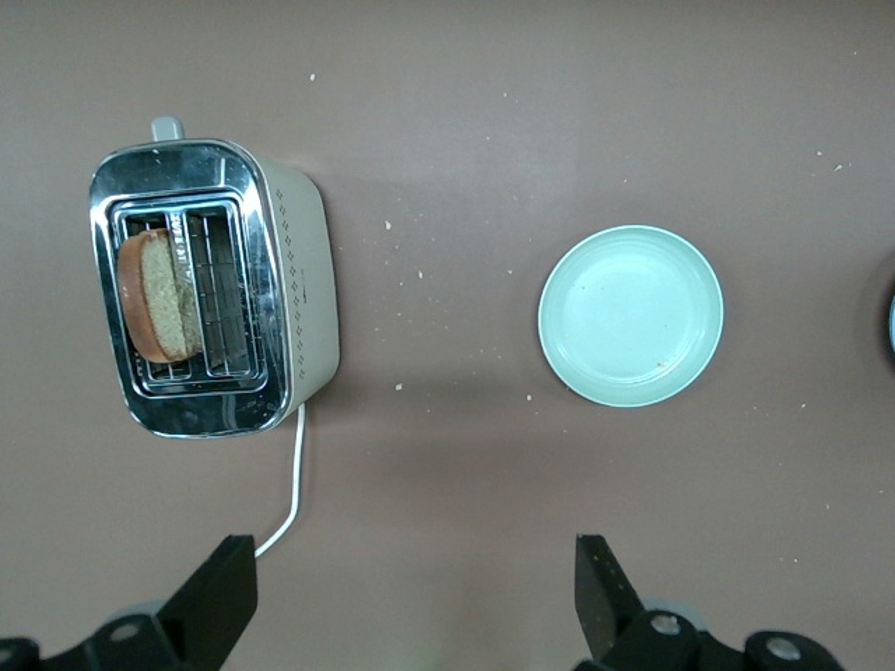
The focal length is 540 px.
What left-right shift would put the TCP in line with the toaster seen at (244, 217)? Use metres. left 0.156 m
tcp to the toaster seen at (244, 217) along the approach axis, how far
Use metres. 0.280 m
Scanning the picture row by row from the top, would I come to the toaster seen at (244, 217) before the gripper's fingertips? yes
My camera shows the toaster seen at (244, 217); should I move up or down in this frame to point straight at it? up
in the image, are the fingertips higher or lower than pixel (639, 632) higher
